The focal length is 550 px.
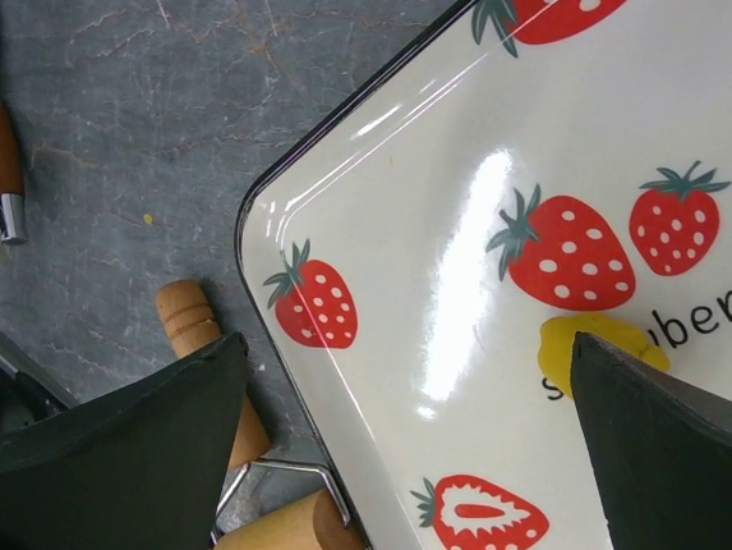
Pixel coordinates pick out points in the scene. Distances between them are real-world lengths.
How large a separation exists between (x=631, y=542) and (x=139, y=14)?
1.294 feet

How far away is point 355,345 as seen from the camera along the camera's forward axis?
0.29 m

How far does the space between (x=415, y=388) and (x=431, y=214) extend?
0.09 meters

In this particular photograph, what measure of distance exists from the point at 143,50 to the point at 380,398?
269mm

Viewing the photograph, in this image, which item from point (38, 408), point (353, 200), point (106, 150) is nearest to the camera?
point (353, 200)

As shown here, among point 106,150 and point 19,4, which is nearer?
point 106,150

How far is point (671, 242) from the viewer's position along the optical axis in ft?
0.67

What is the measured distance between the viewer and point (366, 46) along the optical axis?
0.905 feet

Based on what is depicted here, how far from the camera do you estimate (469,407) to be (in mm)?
260

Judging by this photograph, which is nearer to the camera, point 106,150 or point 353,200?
point 353,200

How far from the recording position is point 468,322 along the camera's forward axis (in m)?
0.26

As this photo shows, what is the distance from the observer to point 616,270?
217 millimetres

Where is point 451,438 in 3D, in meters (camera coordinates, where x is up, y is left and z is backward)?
(-0.080, -0.042, -0.267)

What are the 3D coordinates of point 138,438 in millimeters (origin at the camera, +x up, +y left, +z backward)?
(-27, 37, -94)

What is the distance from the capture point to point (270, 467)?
34.2cm

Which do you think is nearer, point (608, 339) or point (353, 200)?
point (608, 339)

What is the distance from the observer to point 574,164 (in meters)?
0.22

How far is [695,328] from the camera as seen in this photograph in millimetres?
203

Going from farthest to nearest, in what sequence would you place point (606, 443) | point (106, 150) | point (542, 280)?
point (106, 150) > point (542, 280) > point (606, 443)

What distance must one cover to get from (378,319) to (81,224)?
264 mm

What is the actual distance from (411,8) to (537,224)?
119mm

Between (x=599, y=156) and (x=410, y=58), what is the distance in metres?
0.09

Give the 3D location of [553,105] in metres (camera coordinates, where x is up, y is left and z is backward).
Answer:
(0.071, -0.079, -0.225)
